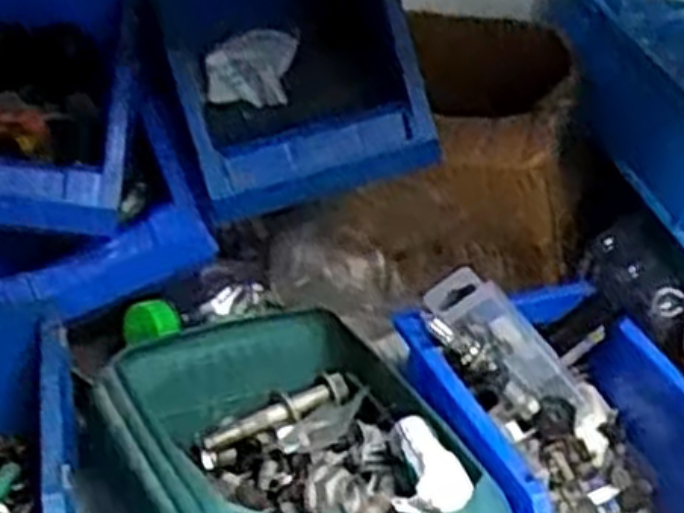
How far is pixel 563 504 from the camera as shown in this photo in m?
0.706

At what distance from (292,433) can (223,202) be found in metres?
0.153

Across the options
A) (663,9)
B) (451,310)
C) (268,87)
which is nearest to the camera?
(451,310)

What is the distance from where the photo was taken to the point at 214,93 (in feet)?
2.612

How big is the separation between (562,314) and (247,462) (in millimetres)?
240

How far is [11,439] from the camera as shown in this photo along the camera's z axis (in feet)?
2.477

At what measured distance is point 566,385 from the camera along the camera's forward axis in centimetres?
74.3

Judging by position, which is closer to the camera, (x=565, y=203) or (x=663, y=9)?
(x=565, y=203)

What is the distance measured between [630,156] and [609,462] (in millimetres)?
210

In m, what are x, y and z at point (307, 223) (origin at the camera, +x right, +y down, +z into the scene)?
(-0.023, -0.022, 0.771)

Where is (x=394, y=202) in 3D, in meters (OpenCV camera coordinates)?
(0.036, -0.036, 0.758)

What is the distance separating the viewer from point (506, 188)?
2.538 feet

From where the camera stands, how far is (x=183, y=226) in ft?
2.371

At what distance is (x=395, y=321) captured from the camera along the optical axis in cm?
73.4

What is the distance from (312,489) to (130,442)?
0.105 meters

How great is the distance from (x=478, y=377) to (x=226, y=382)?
6.44 inches

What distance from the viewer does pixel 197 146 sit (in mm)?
658

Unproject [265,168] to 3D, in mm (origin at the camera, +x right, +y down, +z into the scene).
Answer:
(-47, -55, 716)

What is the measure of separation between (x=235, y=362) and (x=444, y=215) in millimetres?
179

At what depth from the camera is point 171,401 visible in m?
0.730

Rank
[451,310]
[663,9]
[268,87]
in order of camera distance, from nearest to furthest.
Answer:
[451,310] < [268,87] < [663,9]

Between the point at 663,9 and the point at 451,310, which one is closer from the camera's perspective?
the point at 451,310
